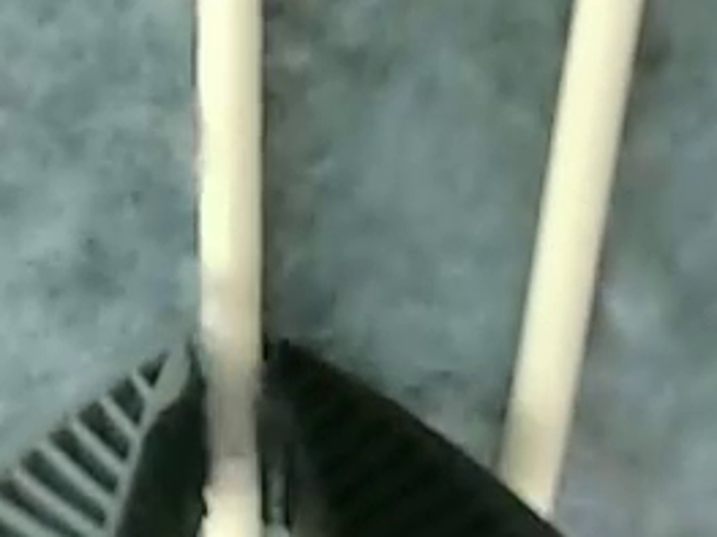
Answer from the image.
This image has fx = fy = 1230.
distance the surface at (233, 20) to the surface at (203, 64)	0.6 centimeters
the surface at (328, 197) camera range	12.8 centimeters
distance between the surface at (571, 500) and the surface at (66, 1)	7.5 centimeters
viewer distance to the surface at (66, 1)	12.2 centimeters
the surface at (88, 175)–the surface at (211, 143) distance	1.4 centimeters
